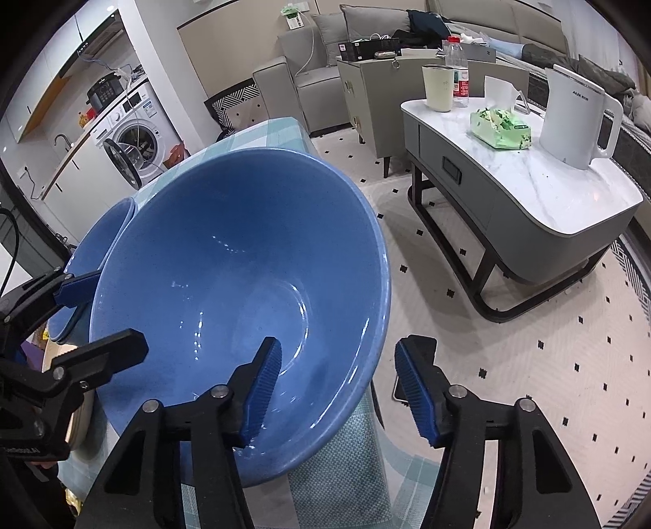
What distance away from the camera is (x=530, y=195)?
0.300 meters

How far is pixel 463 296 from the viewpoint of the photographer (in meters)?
0.611

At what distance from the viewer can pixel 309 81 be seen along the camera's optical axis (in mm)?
1018

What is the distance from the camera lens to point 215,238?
0.166 m

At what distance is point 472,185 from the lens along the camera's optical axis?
42.2 centimetres

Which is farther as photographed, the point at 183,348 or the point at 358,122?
the point at 358,122

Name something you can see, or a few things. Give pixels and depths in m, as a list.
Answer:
- hard floor (529, 366): 0.466 m

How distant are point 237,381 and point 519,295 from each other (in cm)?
72.4

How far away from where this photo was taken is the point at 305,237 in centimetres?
14.8

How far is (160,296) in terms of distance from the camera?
14.4cm

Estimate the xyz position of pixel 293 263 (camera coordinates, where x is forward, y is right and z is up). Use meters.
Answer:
(0.161, -0.029, 0.012)

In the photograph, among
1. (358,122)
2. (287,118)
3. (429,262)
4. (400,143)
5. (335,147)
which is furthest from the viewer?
(335,147)

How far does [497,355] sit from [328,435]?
61.0 cm

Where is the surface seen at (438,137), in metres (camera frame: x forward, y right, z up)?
(0.463, 0.228, 0.326)

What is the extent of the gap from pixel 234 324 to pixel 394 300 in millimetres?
539

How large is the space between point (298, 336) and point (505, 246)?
41.5cm

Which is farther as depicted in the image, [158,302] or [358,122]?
[358,122]

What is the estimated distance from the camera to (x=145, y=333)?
0.414 feet
